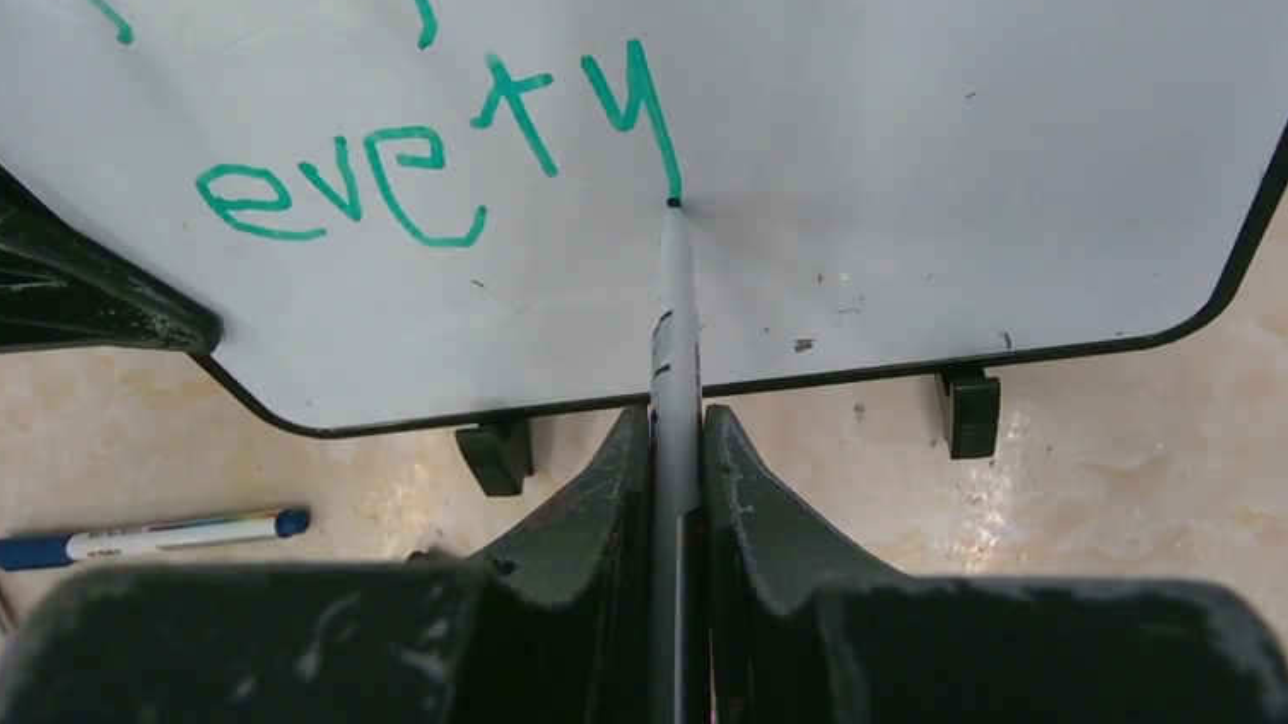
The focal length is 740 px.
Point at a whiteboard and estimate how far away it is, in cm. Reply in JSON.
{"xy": [955, 96], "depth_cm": 15.8}
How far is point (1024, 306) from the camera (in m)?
0.205
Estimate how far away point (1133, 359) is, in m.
0.231
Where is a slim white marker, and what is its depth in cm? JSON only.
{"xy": [679, 554], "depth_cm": 9.4}
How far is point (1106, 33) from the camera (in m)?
0.146
